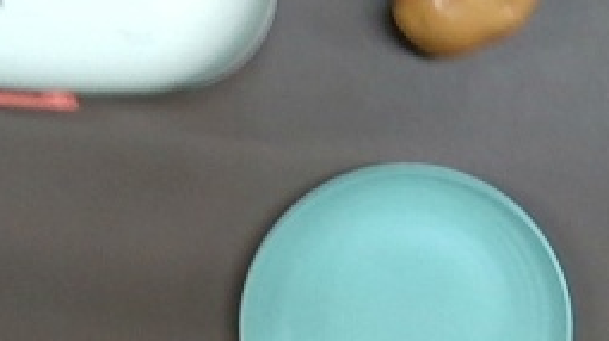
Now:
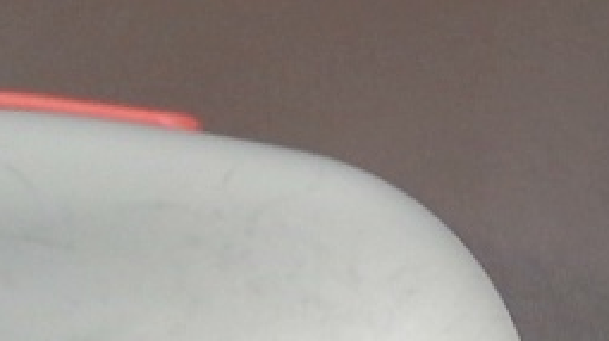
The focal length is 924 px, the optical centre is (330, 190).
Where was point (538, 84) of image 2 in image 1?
out of view
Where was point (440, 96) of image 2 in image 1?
out of view
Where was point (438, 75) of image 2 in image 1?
out of view
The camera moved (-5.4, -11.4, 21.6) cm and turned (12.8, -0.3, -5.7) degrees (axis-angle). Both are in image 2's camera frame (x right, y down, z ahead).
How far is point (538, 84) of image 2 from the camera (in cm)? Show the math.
Same point in image 1: out of view, so can't triangulate
Depth by eye ≈ 37.0 cm
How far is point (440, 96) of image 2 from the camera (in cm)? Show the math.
Same point in image 1: out of view, so can't triangulate
Depth by eye ≈ 37.0 cm
